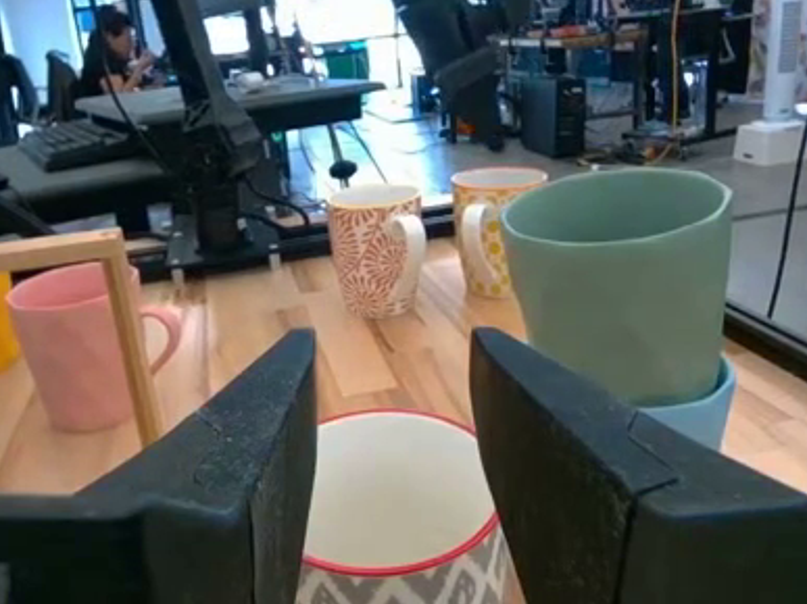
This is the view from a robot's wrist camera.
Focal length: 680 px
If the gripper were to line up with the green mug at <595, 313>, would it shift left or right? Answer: Confirmed: right.
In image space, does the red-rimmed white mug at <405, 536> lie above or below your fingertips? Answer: In the camera image, the red-rimmed white mug at <405, 536> is below the fingertips.
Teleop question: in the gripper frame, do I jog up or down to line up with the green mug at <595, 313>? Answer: For pointing at the green mug at <595, 313>, the required vertical shift in the tool frame is down.
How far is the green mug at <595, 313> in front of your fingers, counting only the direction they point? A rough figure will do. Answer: 14 centimetres along the approach axis.
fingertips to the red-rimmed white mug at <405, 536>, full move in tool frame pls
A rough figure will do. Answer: It's 1 centimetre right, 10 centimetres down and 6 centimetres forward in the gripper's frame.
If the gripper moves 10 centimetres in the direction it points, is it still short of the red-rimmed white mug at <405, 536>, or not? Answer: no
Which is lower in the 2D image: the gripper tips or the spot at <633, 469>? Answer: In the 2D image, the spot at <633, 469> appears lower than the gripper tips.
